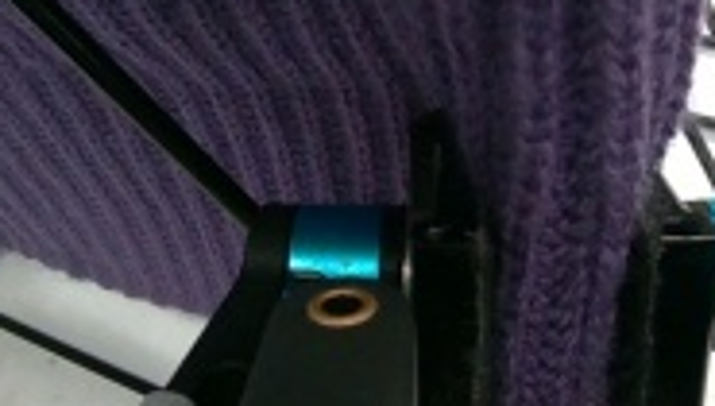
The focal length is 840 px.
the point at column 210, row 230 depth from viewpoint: 0.153 m
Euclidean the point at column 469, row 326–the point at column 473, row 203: 0.013 m
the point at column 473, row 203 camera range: 0.087 m
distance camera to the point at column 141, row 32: 0.111 m
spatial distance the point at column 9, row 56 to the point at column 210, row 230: 0.044 m
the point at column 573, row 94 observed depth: 0.074 m
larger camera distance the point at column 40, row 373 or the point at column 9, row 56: The point at column 40, row 373
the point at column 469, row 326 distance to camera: 0.084 m
